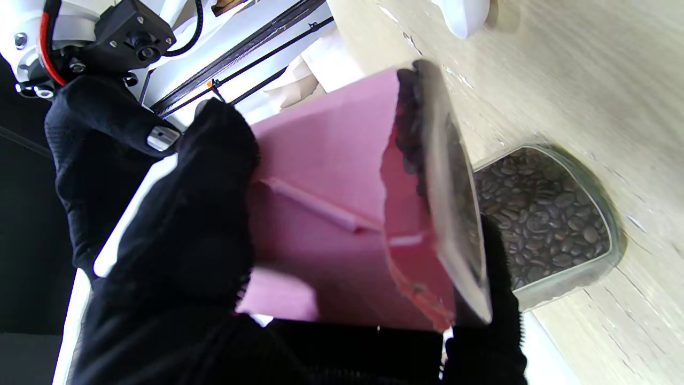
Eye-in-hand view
- which farther the spot at x=82, y=32 or the spot at x=352, y=18: The spot at x=352, y=18
- closer: the spot at x=15, y=233 or the spot at x=25, y=114: The spot at x=15, y=233
- the spot at x=514, y=94 vs the spot at x=626, y=154 depth delta: 73 millimetres
- range to the spot at x=233, y=32: 2848 millimetres
- measured distance the spot at x=514, y=94 to the spot at x=626, y=154: 94 millimetres
